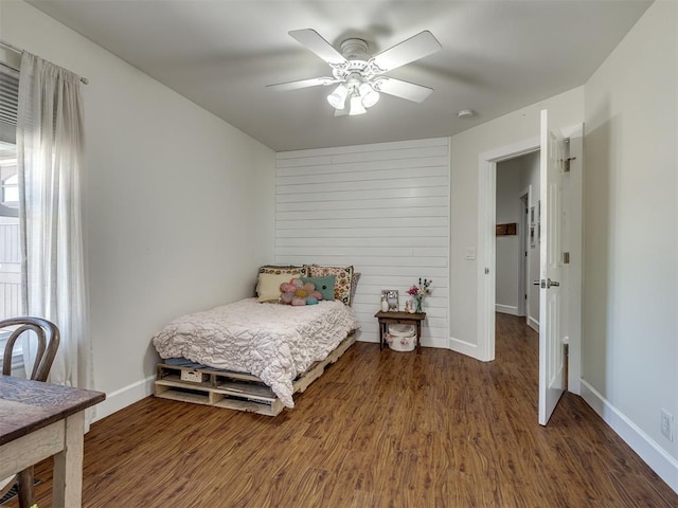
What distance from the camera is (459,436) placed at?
216 cm

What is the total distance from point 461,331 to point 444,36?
296 cm

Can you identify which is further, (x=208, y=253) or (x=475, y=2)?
(x=208, y=253)

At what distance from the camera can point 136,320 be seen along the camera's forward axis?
2580 mm

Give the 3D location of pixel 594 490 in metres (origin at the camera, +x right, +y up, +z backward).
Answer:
(1.24, -1.15, -1.68)

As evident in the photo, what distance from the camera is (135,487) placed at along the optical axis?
1687 millimetres

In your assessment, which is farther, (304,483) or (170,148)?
(170,148)

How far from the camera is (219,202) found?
3529 millimetres

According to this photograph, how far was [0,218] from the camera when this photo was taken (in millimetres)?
1951

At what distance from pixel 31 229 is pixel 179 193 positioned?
1.24 m

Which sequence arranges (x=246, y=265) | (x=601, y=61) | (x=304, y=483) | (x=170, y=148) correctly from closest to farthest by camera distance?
1. (x=304, y=483)
2. (x=601, y=61)
3. (x=170, y=148)
4. (x=246, y=265)

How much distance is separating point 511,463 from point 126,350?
8.53ft

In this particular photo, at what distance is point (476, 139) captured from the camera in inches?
146

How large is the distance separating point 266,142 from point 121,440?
3.38m

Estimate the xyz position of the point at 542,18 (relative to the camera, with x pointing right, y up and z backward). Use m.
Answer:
(1.15, 1.33, -1.94)

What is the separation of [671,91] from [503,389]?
2.28m

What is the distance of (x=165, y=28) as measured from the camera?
81.1 inches

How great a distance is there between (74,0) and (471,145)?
3.45 m

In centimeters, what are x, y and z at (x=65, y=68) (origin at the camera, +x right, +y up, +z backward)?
(-164, 111, -207)

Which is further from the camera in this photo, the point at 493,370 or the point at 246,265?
the point at 246,265

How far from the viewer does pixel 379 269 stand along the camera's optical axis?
14.2 feet

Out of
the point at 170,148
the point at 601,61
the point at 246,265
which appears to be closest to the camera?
the point at 601,61

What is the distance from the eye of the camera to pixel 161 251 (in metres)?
2.81
